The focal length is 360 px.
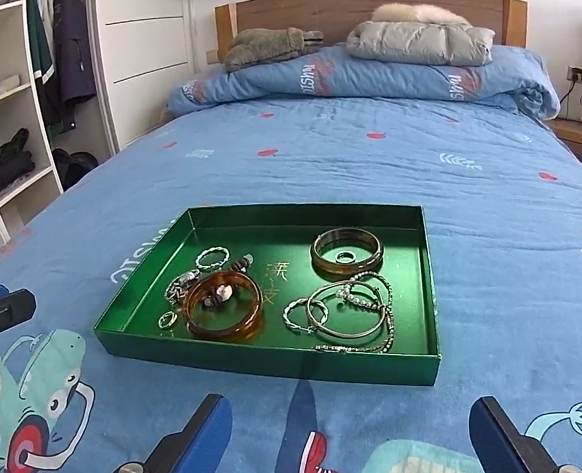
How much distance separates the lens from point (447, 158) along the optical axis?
65.7 cm

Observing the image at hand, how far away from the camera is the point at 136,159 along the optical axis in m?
0.935

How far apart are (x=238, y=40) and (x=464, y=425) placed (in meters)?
1.643

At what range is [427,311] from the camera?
289 mm

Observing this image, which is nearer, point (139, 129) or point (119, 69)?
point (119, 69)

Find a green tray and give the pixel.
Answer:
[273,362]

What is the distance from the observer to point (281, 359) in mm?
251

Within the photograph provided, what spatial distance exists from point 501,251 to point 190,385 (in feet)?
1.177

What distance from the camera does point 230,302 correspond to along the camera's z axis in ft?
1.129

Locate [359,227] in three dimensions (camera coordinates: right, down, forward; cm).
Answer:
(8.1, -1.1, 42.5)

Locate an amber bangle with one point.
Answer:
(226, 330)

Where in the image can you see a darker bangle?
(347,252)

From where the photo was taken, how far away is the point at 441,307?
30.3 cm

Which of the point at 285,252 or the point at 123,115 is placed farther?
the point at 123,115

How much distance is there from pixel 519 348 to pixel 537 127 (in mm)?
1081

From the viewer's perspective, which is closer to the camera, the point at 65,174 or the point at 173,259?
the point at 173,259

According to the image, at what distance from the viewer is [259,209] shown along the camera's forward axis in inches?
17.63

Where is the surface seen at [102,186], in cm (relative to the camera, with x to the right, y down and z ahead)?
(-46.1, -13.7, 79.2)

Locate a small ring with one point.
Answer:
(168, 319)

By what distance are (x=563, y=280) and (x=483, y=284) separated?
0.332 ft

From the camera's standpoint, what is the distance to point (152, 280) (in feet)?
1.278
